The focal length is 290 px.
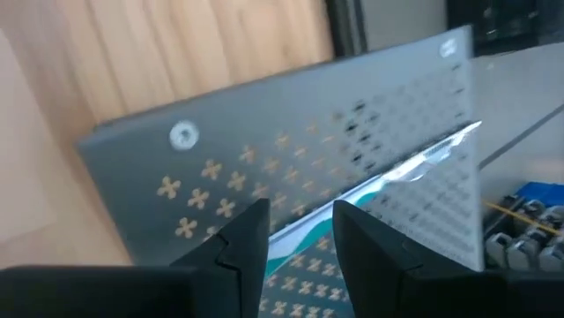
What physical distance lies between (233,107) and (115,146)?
0.041 metres

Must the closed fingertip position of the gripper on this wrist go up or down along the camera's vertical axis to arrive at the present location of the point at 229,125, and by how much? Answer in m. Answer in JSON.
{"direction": "up", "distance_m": 0.031}

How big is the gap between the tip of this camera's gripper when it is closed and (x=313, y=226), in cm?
2.0

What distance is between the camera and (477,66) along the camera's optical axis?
2144 millimetres

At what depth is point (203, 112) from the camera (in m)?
0.099

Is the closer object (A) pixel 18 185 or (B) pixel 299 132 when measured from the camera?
(B) pixel 299 132

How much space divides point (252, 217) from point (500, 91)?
305.3 cm

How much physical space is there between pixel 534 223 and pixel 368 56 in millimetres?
3028

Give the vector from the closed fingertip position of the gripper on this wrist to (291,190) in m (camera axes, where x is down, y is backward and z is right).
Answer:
(-0.006, -0.013, -0.006)

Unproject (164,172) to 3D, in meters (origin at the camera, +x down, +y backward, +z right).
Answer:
(0.004, -0.093, -0.038)

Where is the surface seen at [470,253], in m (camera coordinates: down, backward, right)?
(0.072, -0.218, 0.147)

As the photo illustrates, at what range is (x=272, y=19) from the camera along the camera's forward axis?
277 mm

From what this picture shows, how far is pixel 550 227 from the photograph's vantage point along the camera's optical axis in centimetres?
223.7

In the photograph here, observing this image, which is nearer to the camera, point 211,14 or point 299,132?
point 299,132

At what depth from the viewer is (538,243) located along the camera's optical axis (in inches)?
82.96

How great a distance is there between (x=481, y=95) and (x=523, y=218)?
1.108 meters

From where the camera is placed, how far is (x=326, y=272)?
0.464 feet

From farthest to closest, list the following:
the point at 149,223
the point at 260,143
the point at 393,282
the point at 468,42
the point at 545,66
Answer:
the point at 545,66
the point at 468,42
the point at 260,143
the point at 149,223
the point at 393,282

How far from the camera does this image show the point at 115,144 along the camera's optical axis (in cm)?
8.5

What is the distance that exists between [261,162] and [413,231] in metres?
0.117

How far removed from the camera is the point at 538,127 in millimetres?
2934

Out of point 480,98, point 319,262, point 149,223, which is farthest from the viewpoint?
point 480,98

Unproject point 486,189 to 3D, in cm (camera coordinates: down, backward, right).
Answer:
(25.3, -248.5, 182.1)

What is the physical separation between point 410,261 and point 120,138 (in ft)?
0.279

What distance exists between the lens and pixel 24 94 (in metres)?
0.186

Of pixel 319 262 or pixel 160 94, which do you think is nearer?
pixel 319 262

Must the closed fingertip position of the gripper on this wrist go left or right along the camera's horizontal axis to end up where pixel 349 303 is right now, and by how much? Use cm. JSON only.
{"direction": "right", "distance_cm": 2.7}
